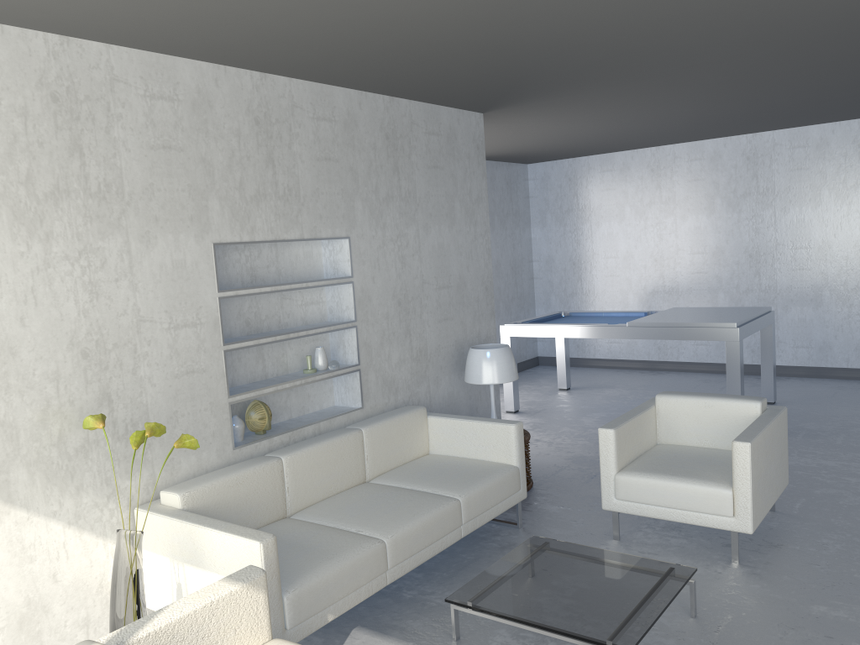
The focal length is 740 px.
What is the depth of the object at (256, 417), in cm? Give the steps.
Edge pixels: (258, 400), (258, 434)
Physical size ≈ 17.7 cm
Apparent size = 434 - 400 = 34 px
Distance = focal length · physical size / apparent size = 740 · 17.7 / 34 = 385.2 cm
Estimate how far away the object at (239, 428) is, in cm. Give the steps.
Edge pixels: (236, 415), (240, 443)
Physical size ≈ 14.5 cm
Apparent size = √((240 - 236)² + (443 - 415)²) = 28 px
Distance = focal length · physical size / apparent size = 740 · 14.5 / 28 = 383.2 cm
